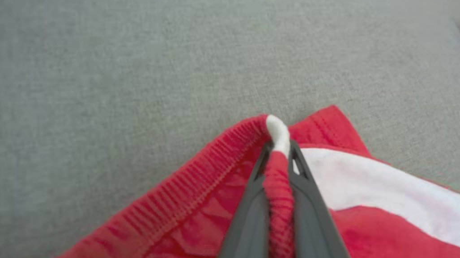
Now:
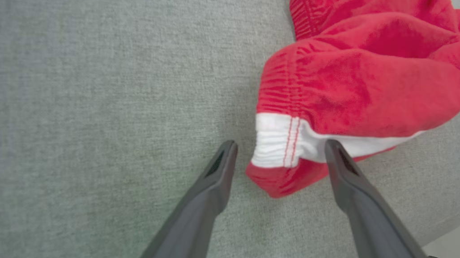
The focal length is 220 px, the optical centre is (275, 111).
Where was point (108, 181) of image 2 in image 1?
out of view
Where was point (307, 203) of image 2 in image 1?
out of view
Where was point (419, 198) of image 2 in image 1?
out of view
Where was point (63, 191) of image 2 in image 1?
out of view
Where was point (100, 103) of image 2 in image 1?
out of view
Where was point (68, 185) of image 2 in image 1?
out of view
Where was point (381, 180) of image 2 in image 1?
out of view
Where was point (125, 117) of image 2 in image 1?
out of view
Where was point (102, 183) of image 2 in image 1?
out of view
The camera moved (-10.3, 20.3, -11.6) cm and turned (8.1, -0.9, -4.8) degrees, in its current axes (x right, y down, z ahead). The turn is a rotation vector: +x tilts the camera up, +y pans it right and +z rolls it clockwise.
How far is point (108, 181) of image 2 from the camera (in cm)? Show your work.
Same point in image 1: out of view, so can't triangulate
Depth by eye ≈ 9.5 cm
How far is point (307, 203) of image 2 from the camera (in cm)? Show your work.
Same point in image 1: out of view, so can't triangulate
Depth by eye ≈ 13.2 cm
